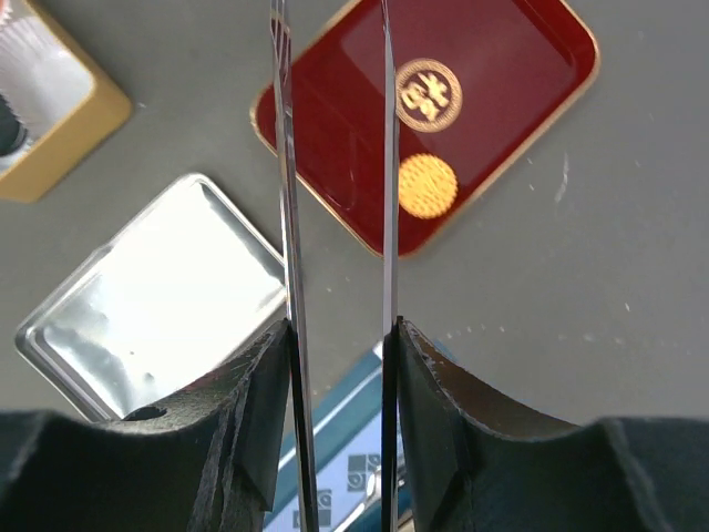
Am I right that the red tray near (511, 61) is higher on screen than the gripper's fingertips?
Yes.
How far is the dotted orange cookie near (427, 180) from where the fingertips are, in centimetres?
Around 21.2 centimetres to the dotted orange cookie near (427, 180).
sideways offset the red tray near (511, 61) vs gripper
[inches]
5.1 inches to the right, approximately.
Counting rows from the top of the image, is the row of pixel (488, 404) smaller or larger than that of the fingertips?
The row number is larger for pixel (488, 404).
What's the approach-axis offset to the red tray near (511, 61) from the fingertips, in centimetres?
About 26.7 centimetres.
